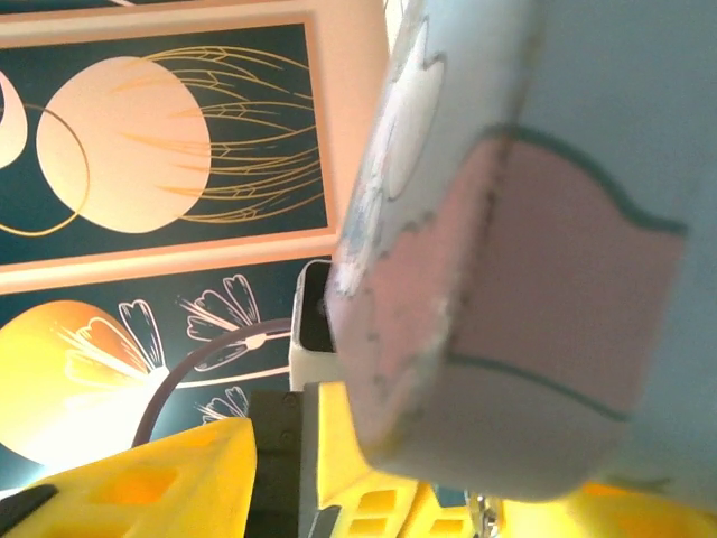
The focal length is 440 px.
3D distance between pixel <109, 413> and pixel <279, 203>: 427 mm.
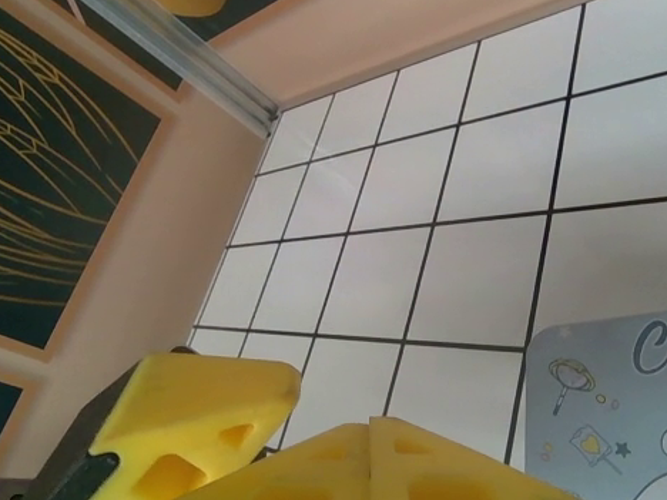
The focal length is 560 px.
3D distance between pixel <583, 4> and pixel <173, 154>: 501 mm.
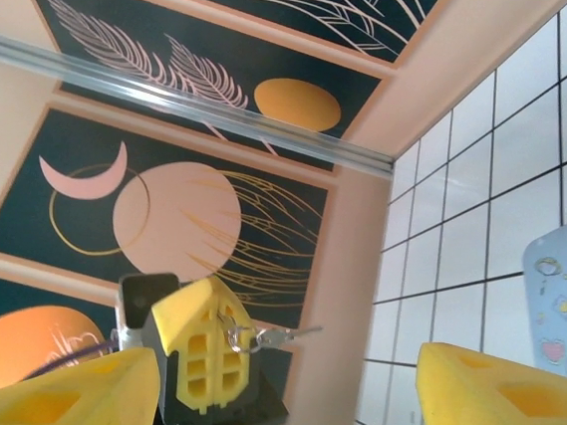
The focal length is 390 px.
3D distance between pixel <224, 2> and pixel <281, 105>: 245 mm.
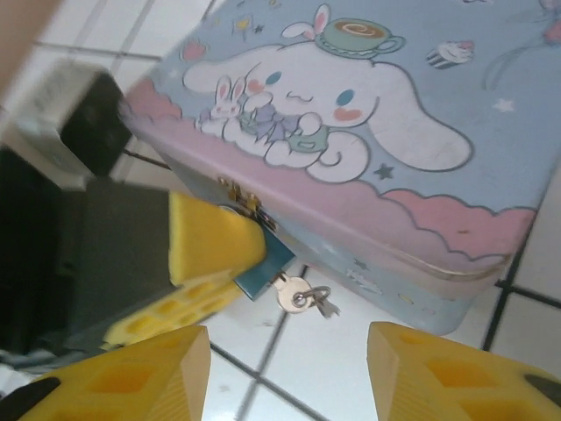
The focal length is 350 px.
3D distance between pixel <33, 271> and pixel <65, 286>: 12 mm.
